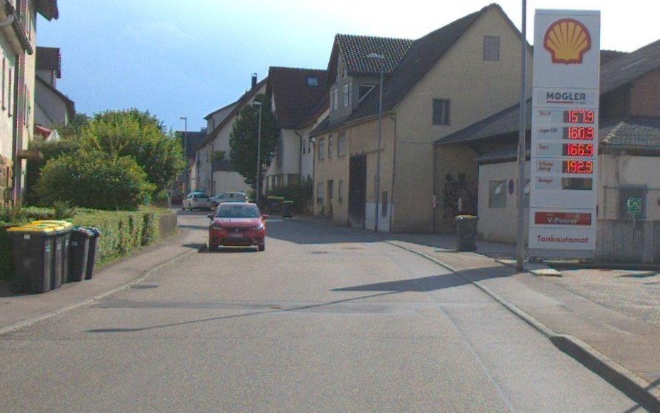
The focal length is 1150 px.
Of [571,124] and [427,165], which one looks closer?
[571,124]

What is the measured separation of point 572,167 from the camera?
28.8 m

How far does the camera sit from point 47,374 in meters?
10.7

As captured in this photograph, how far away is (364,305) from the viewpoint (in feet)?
60.2

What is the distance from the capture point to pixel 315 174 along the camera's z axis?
3010 inches

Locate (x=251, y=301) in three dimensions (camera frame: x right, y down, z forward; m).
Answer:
(-1.27, 1.48, 19.04)

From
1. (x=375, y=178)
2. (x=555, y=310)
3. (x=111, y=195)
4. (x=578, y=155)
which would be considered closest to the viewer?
(x=555, y=310)

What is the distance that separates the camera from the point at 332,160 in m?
70.9

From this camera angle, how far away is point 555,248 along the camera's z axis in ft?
94.6

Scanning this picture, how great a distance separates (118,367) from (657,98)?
37266 millimetres

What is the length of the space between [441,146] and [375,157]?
5.04m

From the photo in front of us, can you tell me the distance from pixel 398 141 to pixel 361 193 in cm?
732

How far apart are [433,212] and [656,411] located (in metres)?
48.0

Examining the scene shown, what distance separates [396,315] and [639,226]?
48.1 feet

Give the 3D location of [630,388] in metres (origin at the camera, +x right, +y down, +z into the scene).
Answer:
(2.51, 1.45, 9.45)

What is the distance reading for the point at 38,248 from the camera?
1995cm

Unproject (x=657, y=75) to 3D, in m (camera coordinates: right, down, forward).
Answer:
(13.00, -4.96, 44.73)

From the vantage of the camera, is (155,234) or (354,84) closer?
(155,234)

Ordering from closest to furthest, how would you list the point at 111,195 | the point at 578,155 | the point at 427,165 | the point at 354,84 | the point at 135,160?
the point at 578,155 → the point at 111,195 → the point at 135,160 → the point at 427,165 → the point at 354,84

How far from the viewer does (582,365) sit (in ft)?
36.0

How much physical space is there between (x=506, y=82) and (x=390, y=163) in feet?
23.3

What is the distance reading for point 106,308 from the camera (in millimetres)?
17961

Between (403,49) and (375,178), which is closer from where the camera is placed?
(375,178)
